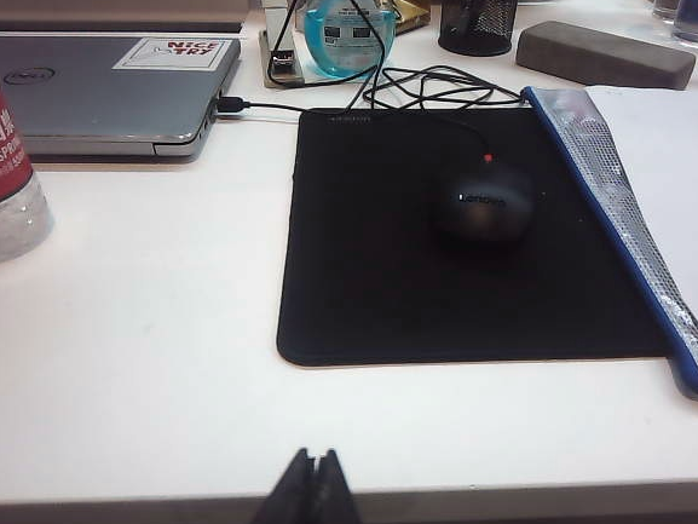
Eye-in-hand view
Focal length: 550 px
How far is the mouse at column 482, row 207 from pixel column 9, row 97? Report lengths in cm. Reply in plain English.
roughly 38.5cm

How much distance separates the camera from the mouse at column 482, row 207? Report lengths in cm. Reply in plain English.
31.7cm, roughly.

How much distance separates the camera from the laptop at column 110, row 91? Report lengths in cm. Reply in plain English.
The depth is 46.1cm.

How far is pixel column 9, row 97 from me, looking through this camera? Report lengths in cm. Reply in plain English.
Looks like 44.9cm.

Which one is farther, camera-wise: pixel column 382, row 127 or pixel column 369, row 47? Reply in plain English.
My answer is pixel column 369, row 47.

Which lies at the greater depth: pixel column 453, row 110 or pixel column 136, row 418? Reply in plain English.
Pixel column 453, row 110, I'd say.

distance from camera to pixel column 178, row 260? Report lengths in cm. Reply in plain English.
Around 32.3cm.

